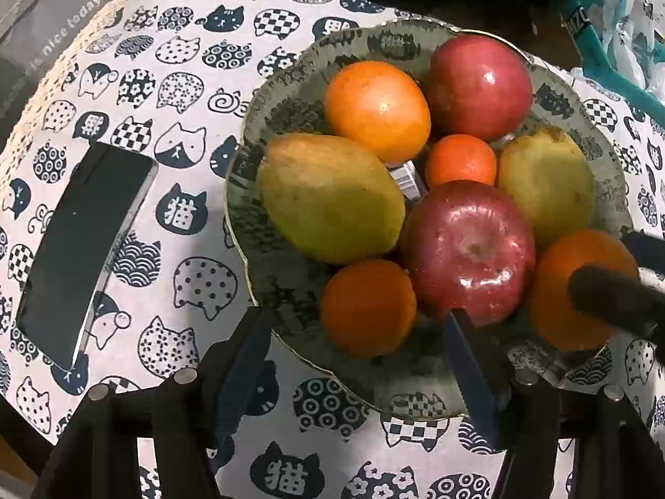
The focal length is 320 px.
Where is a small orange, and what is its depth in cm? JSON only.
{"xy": [370, 299], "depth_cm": 13.1}
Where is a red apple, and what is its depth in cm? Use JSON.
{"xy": [466, 241], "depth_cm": 13.6}
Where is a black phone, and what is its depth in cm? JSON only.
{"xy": [107, 189], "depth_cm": 17.8}
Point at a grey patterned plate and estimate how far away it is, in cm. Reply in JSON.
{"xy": [288, 282], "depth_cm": 15.9}
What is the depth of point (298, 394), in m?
0.16
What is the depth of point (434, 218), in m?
0.14
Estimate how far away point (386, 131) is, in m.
0.16
